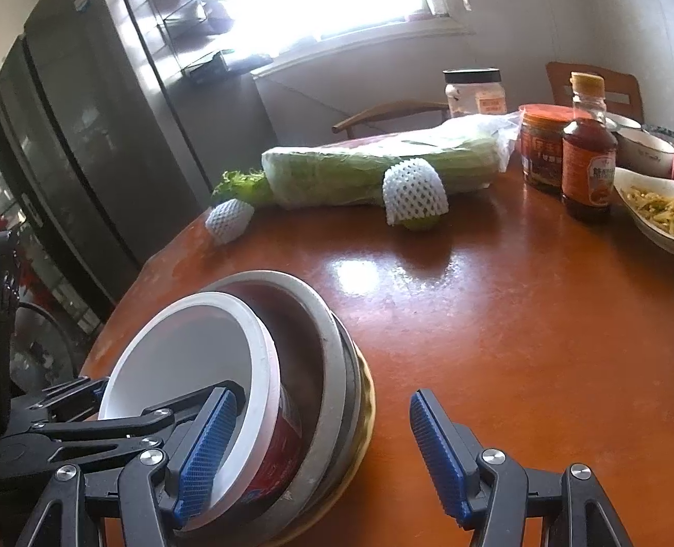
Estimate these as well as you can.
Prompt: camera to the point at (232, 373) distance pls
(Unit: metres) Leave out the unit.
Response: 0.153

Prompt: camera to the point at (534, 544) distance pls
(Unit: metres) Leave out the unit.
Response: 0.087

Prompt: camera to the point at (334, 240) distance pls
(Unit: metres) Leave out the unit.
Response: 0.340

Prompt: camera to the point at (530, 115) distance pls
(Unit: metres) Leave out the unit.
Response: 0.281

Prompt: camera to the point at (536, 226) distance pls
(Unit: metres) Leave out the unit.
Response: 0.271

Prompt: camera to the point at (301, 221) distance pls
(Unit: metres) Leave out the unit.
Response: 0.399

